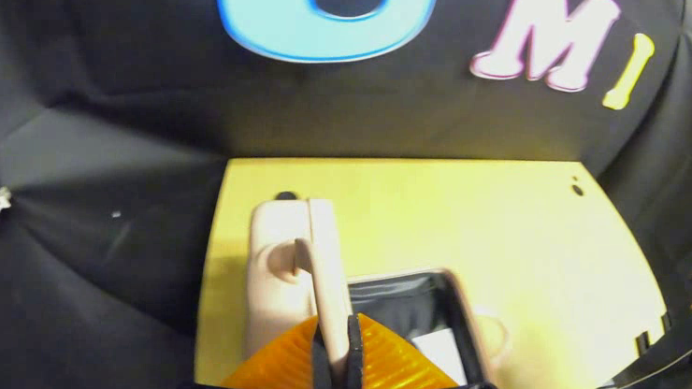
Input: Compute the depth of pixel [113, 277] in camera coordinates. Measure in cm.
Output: From the lens, pixel [113, 277] is about 54 centimeters away.
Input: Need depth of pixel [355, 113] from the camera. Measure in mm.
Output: The distance from the camera to pixel [355, 113] is 533 millimeters.
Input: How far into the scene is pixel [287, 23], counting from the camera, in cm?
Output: Relative to the camera, pixel [287, 23] sits at a depth of 34 centimeters.
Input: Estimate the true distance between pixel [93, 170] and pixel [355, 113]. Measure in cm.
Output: Taking depth into account, pixel [93, 170] and pixel [355, 113] are 56 centimeters apart.
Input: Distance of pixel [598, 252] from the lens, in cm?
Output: The camera sees pixel [598, 252] at a depth of 58 centimeters.
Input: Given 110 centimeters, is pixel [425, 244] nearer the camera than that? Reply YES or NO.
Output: YES
